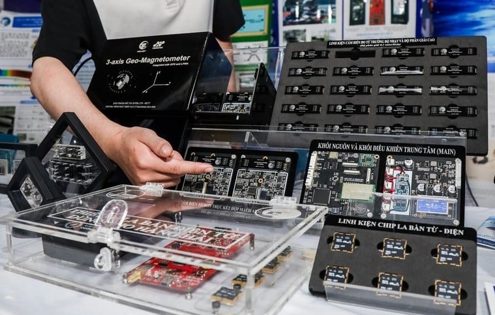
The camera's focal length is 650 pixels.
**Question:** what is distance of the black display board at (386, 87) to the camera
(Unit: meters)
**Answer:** 1.138 meters

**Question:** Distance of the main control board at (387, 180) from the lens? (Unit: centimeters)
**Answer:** 100.6 centimeters

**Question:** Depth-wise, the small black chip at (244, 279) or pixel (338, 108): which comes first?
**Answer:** The small black chip at (244, 279)

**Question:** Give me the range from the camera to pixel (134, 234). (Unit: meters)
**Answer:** 0.862 meters

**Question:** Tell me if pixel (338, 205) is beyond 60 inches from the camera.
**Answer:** No

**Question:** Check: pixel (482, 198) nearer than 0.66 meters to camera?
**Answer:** No

